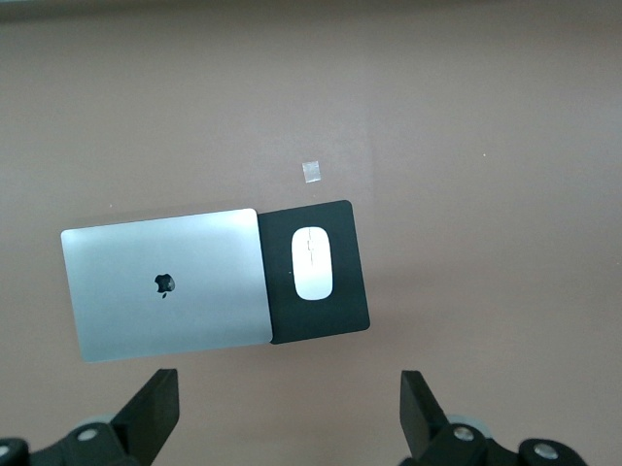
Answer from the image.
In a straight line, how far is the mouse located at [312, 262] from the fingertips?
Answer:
From the fingertips, the distance to the mouse located at [312, 262] comes to 0.419 metres.
